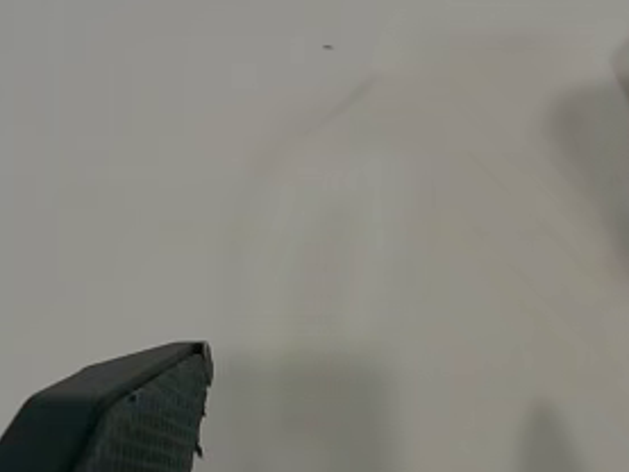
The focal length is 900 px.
**Check if pixel 555,355 is closer to camera than pixel 73,420.**
nope

**Give me the depth of pixel 98,380. Measure in centimetres. Tell me briefly.**
It's 8.5 cm away.

**What's the camera's distance to pixel 541,234 in centimetres? Tell me briefly.**
About 20.7 cm.

**Determine the distance from pixel 73,420 to pixel 480,443. Measure in centimetres. Tell me briefly.**
I'd say 11.7 cm.

**How far is pixel 455,459 from me, looking through this camera in centimetres? Tell me briefly.**
The camera is 17.5 cm from pixel 455,459.

